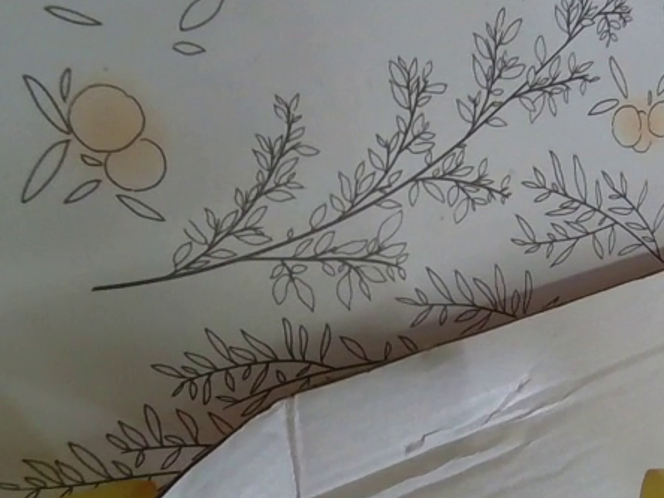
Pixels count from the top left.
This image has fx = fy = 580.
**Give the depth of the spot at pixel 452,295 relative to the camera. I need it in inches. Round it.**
About 5in from the camera.

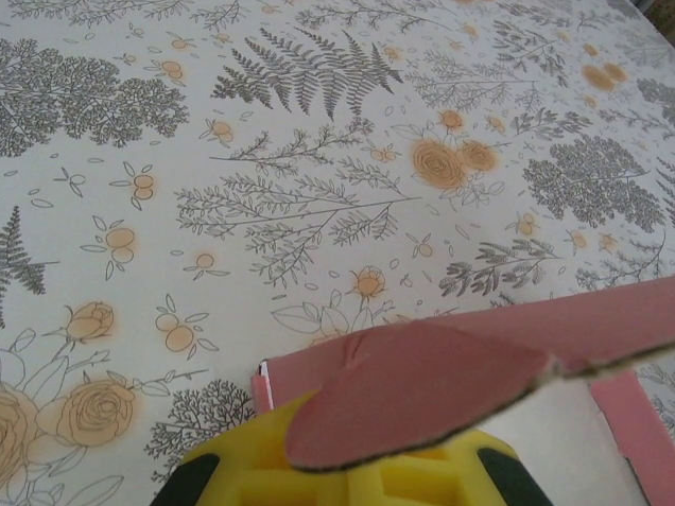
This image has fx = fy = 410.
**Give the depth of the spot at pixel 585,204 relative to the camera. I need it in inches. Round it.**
About 13in from the camera.

